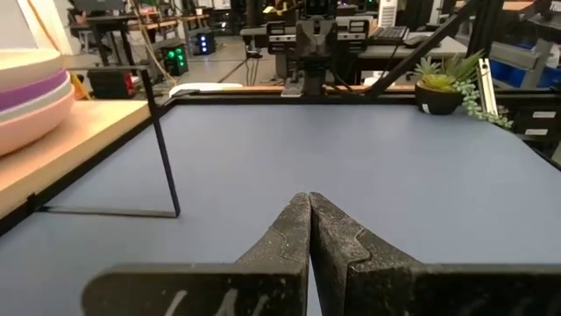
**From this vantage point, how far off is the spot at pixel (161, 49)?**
~4913 mm.

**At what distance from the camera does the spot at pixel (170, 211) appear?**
~359 mm.

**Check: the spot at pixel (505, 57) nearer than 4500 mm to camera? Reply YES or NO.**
YES.

